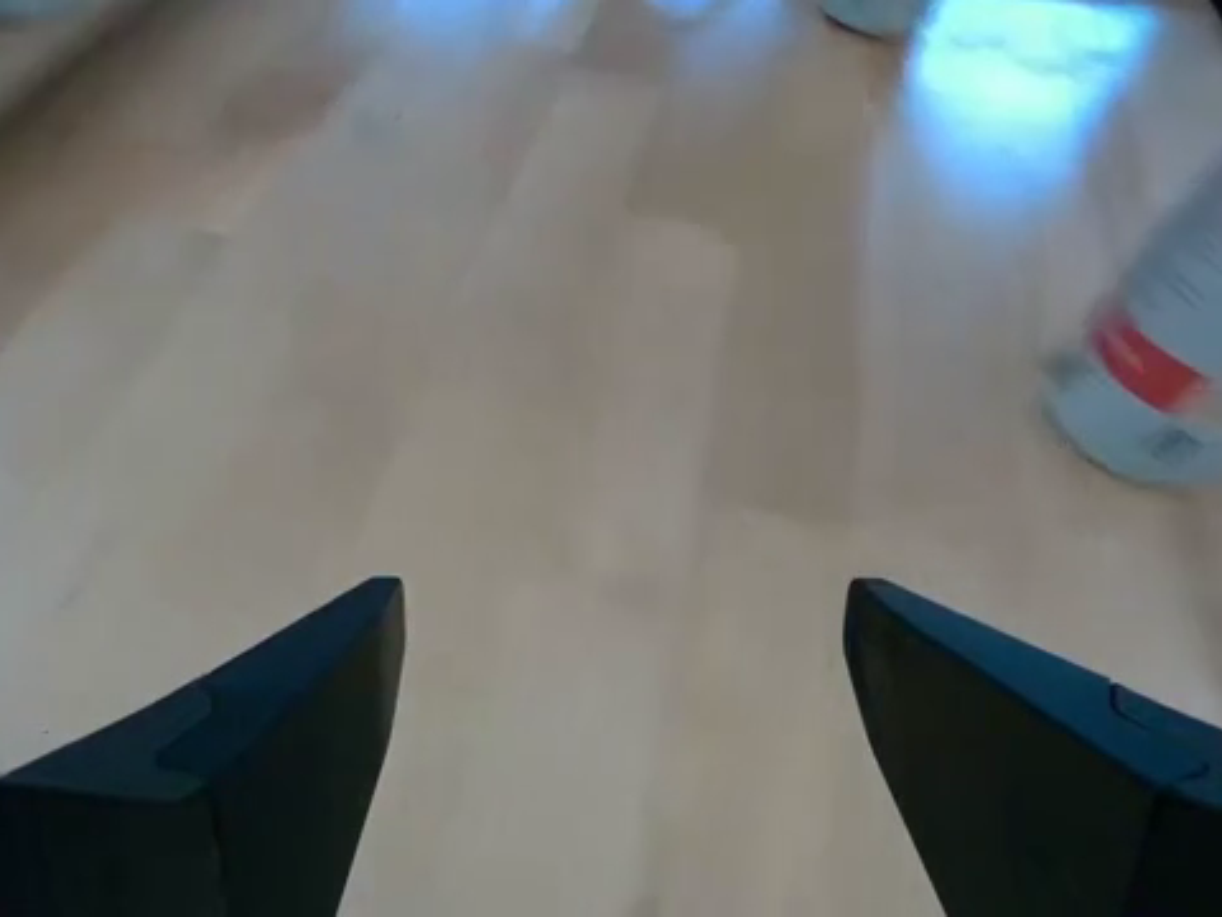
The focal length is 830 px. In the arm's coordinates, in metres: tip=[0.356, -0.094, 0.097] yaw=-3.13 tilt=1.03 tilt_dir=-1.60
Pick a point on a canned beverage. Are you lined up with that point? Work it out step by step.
Canned beverage: pixel (1218, 332)
Where the gripper would land if lowered straight down: (561, 830)
Offset right in the picture ~ 0.164 m
Offset up in the picture ~ 0.104 m
Picture right, in the arm's axes = (cos(yaw), sin(yaw)) = (cos(-3.13), sin(-3.13)) = (-1.000, -0.012)
Picture up, in the arm's axes = (-sin(yaw), cos(yaw)) = (0.012, -1.000)
Move = offset right * picture right + offset up * picture up = 0.164 * (-1.000, -0.012) + 0.104 * (0.012, -1.000) = (-0.163, -0.106) m
Target = tip + move = (0.356, -0.094) + (-0.163, -0.106) = (0.193, -0.200) m
Distance to move = sqrt((-0.163)**2 + (-0.106)**2) = 0.194 m
Lined up (within 0.02 m)? 0.194 >= 0.02, so no
